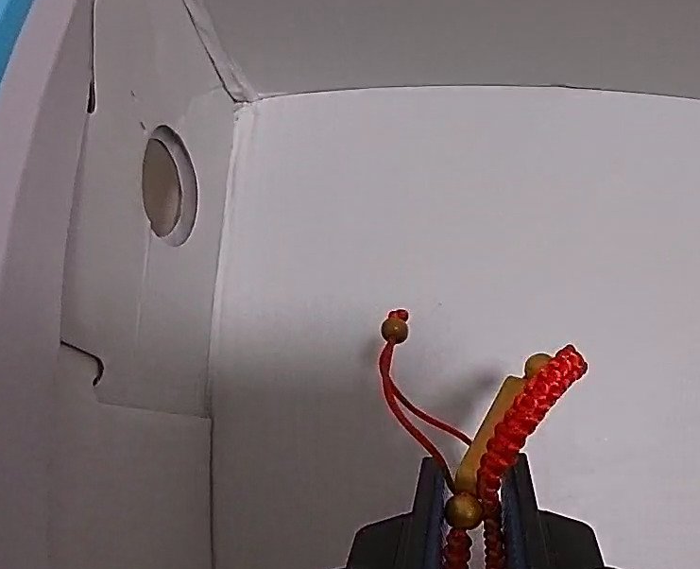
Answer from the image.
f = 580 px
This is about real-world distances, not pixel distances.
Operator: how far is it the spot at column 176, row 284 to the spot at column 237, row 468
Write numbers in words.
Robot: fifty-seven millimetres
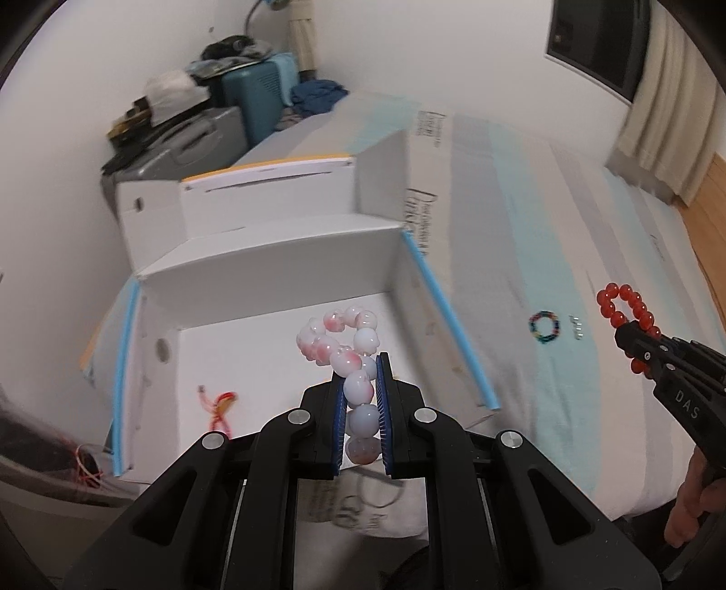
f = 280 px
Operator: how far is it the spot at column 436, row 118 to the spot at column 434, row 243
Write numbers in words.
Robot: seven hundred twelve millimetres
